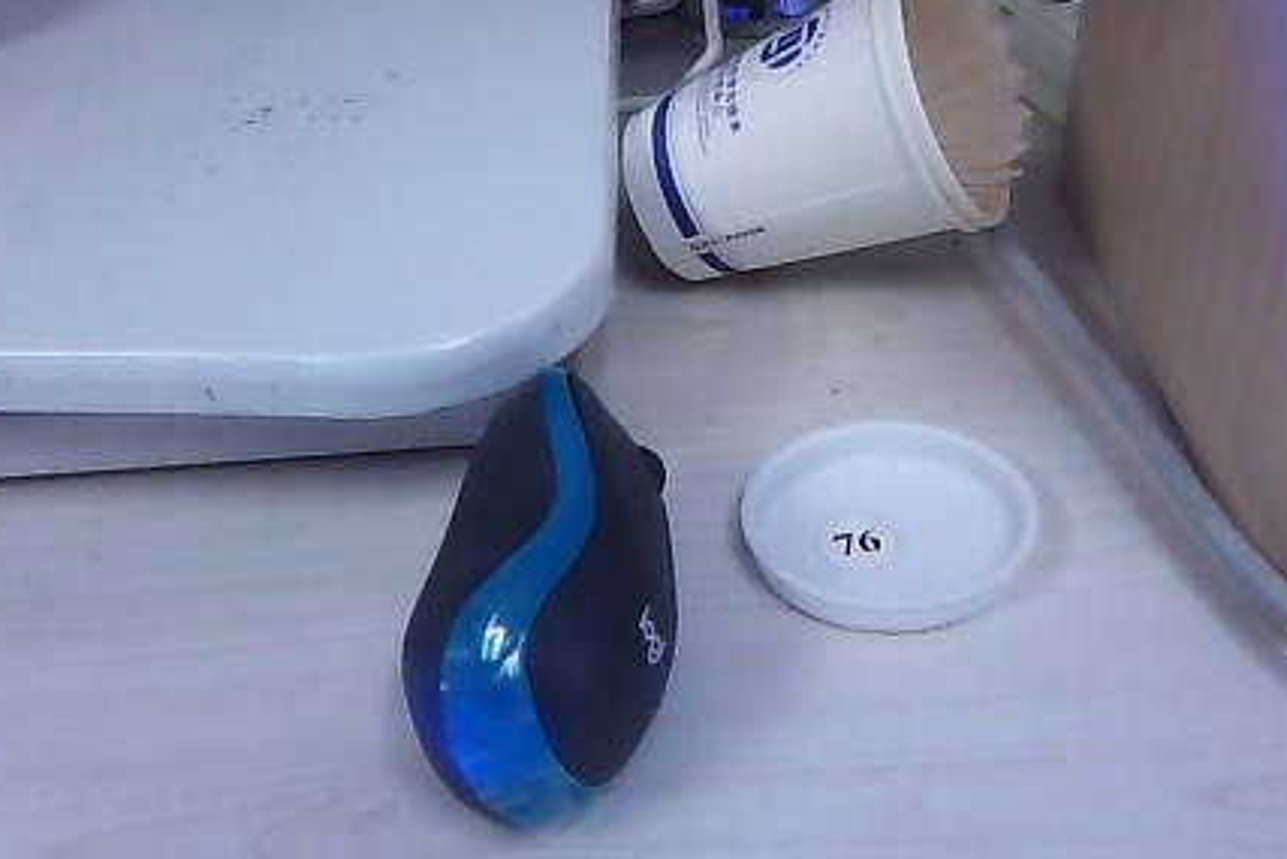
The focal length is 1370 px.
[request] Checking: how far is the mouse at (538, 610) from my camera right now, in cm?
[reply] Approximately 24.4 centimetres.
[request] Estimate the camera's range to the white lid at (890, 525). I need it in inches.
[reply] Approximately 12.7 inches.
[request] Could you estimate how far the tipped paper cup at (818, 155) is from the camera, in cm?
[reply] Approximately 35.9 centimetres.
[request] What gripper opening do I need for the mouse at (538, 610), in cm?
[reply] Approximately 5.0 centimetres.
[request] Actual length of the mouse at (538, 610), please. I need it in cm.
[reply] Approximately 8.1 centimetres.
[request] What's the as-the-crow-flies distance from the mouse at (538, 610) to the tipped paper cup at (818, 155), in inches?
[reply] Approximately 6.5 inches.
